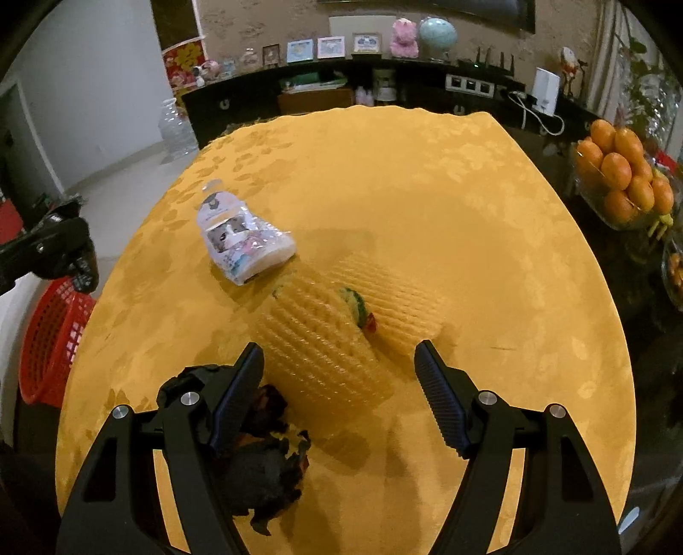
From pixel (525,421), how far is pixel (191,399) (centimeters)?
Roughly 11.1 cm.
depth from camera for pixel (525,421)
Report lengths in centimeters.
Roughly 6.3 cm.
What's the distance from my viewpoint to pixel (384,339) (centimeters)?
Roughly 14.7 cm.
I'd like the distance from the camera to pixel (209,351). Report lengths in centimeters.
Roughly 16.2 cm.
